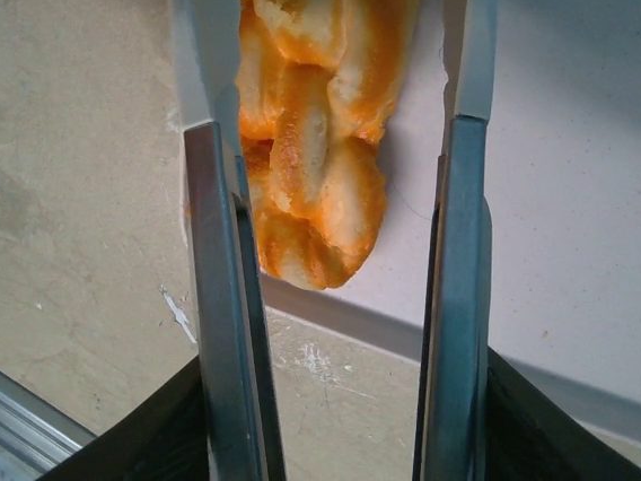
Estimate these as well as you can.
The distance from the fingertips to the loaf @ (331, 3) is 95 mm.
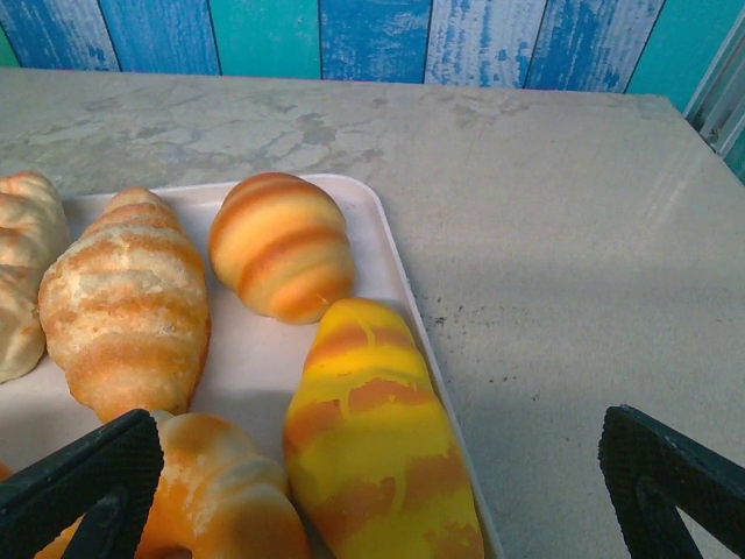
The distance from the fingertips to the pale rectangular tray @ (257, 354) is 125 mm.
